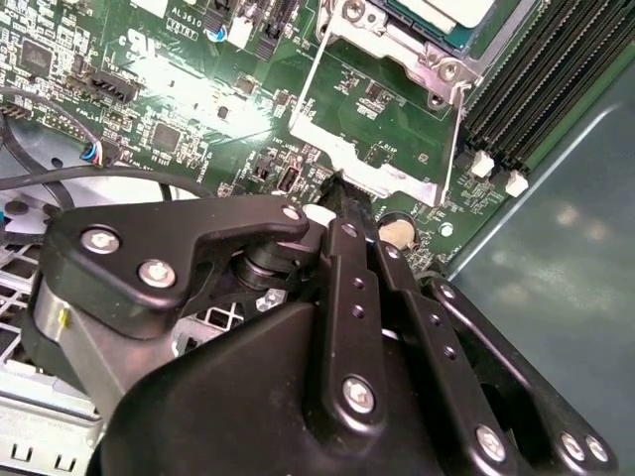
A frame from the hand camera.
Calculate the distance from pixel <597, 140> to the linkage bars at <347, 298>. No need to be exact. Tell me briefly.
The estimated distance from the linkage bars at <347, 298> to pixel <597, 140> is 0.15m.
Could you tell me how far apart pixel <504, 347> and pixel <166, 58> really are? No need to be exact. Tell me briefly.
The 3D distance between pixel <504, 347> and pixel <166, 58> comes to 0.17m.
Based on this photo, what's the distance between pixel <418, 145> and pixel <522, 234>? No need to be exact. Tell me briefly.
Going straight from pixel <418, 145> to pixel <522, 234> covers 0.07m.
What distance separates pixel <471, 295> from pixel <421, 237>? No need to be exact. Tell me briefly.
Straight-line distance, pixel <471, 295> to pixel <421, 237>: 0.04m.
